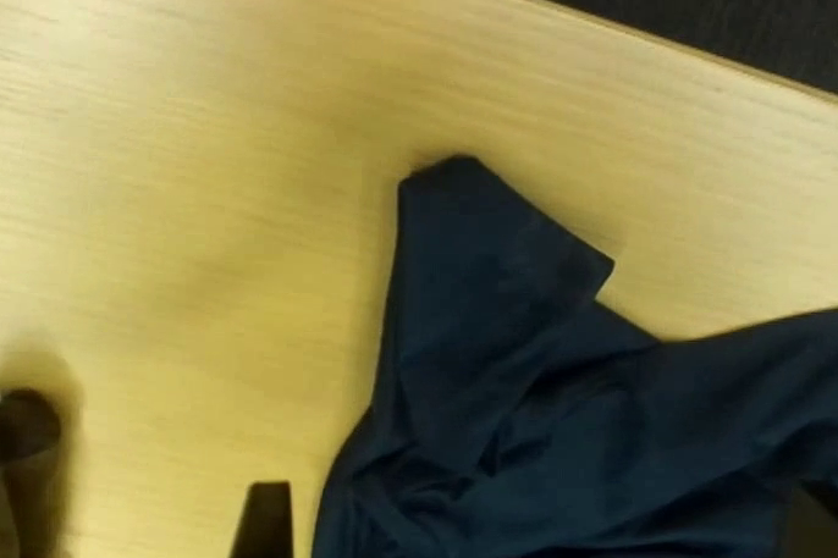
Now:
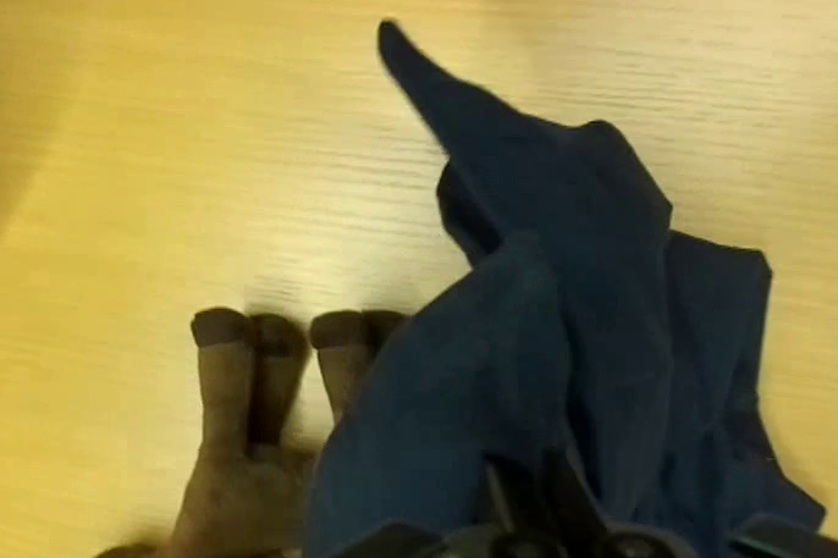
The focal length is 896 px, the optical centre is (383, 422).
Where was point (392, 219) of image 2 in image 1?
[39, 283]
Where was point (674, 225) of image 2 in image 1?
[381, 336]
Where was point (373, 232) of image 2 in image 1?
[13, 296]
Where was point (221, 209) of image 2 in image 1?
out of view
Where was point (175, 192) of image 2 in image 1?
out of view
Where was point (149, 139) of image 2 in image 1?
out of view
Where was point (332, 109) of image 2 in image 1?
out of view
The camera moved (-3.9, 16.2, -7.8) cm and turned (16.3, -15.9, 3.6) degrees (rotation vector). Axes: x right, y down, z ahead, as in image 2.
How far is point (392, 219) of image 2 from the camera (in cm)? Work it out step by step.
In image 1: (39, 283)
Lens distortion: small
With the camera's turn undone = (39, 283) rotated by (-16.3, 15.9, -3.6) degrees = (305, 555)
Parallax in y = 555 - 219 = 336 px
Pixels from centre = 555 - 422 = 133 px
Depth = (focal length * move down - pixels from centre * move ahead) / parallax = (896 * 16.2 - 133 * (-7.8)) / 336 = (14515.2 - (-1037.4)) / 336 = 15552.6 / 336 = 46.3 cm
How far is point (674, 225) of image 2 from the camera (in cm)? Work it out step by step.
In image 1: (381, 336)
Lens distortion: small
With the camera's turn undone = (381, 336) rotated by (-16.3, 15.9, -3.6) degrees = (642, 588)
Parallax in y = 588 - 225 = 363 px
Pixels from centre = 588 - 422 = 166 px
Depth = (focal length * move down - pixels from centre * move ahead) / parallax = (896 * 16.2 - 166 * (-7.8)) / 363 = (14515.2 - (-1294.8)) / 363 = 15810 / 363 = 43.6 cm
